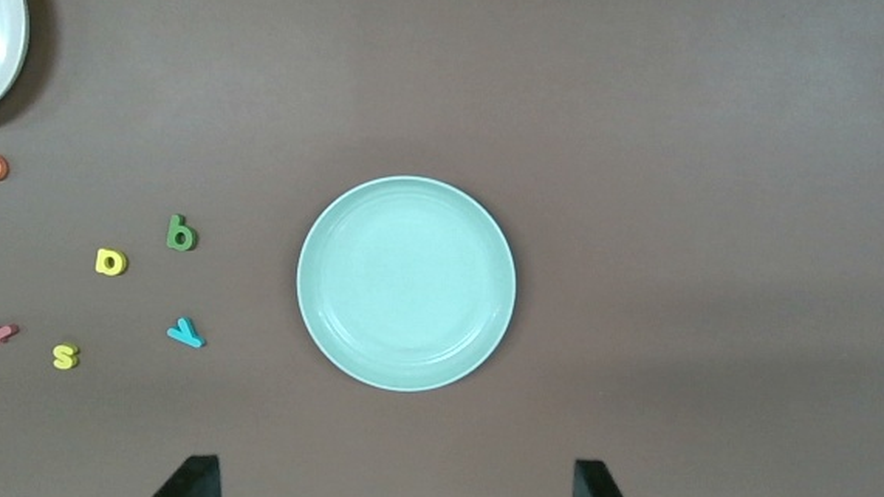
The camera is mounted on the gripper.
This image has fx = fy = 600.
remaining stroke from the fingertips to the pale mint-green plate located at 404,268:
0.400 meters
